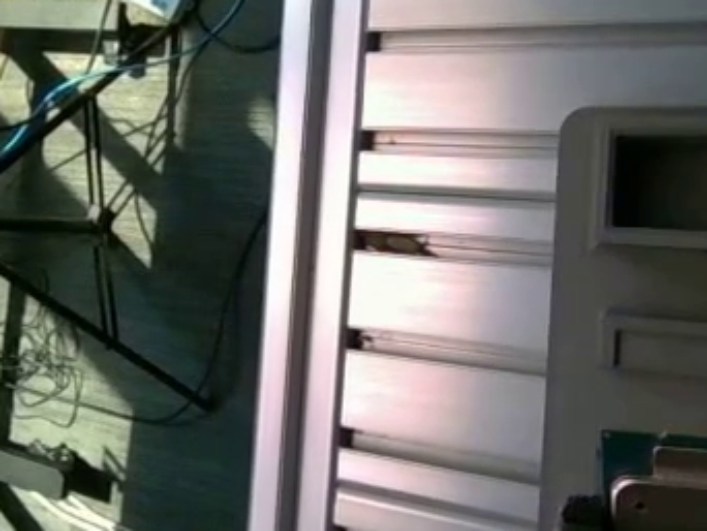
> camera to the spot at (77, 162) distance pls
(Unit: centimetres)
111
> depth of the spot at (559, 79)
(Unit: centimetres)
31
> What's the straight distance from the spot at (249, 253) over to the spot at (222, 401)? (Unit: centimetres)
20
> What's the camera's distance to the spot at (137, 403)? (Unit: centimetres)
111
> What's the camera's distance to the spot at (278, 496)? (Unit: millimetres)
321
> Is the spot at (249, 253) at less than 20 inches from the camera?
no
